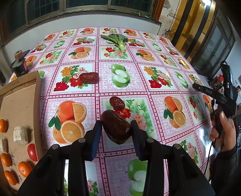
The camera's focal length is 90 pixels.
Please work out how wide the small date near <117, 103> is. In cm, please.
Around 2.3 cm
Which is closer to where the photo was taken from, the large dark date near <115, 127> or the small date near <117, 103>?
The large dark date
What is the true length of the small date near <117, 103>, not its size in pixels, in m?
Around 0.033 m
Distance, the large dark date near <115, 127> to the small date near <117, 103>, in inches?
Around 3.2 in
